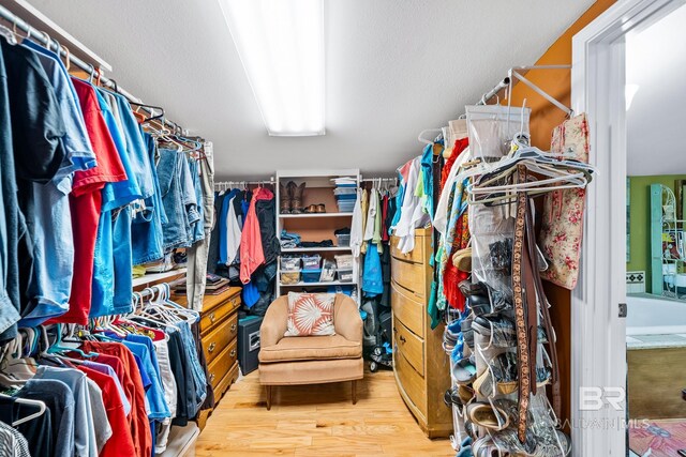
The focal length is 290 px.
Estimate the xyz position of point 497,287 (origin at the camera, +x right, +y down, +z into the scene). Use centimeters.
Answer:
(57, 22, 108)

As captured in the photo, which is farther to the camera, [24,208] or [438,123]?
[438,123]

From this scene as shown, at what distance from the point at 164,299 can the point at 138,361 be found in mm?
557

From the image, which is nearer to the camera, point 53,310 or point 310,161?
point 53,310

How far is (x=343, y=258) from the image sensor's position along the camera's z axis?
10.1 ft

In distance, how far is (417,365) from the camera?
2.01 metres

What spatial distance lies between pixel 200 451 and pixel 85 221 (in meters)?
1.76

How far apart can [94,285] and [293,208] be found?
2277 millimetres

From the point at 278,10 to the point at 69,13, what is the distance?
2.44ft

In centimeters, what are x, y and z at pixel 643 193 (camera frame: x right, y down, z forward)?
(292, -34, 286)

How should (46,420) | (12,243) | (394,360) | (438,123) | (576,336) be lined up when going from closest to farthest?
(12,243) < (46,420) < (576,336) < (438,123) < (394,360)

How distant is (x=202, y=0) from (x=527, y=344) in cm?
156

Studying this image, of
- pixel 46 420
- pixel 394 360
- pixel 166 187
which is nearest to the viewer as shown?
pixel 46 420

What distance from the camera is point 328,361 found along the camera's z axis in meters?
2.28

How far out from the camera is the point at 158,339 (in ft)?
4.39

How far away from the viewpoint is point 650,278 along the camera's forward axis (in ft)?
9.43

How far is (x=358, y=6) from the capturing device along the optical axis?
1.03 metres

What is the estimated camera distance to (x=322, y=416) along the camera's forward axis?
2.15m

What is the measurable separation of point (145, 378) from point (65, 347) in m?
0.30

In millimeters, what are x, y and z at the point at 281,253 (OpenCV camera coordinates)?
(-648, 259, 3096)

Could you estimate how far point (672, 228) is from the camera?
9.14 ft

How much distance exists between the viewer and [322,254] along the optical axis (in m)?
3.33
